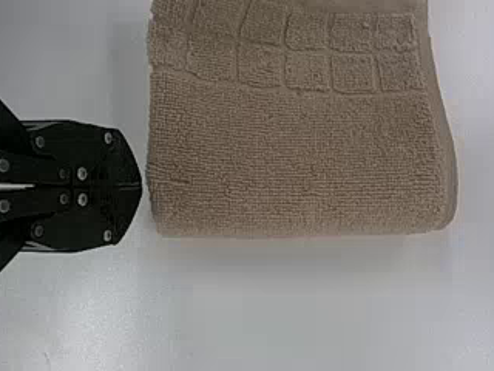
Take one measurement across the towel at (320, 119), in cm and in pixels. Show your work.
Physical span ≈ 17.8 cm
Opposite edges: (150, 119), (445, 119)
Span in pixels = 445 − 150 = 295 px
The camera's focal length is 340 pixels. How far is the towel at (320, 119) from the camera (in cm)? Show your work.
Depth = focal length × physical span ÷ span in pixels = 340 × 17.8 ÷ 295 = 20.5 cm
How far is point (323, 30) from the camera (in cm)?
21.6
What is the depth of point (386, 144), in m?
0.20
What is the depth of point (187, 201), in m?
0.19
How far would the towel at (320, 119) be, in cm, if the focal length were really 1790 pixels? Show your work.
Depth = focal length × physical span ÷ span in pixels = 1790 × 17.8 ÷ 295 = 108.0 cm
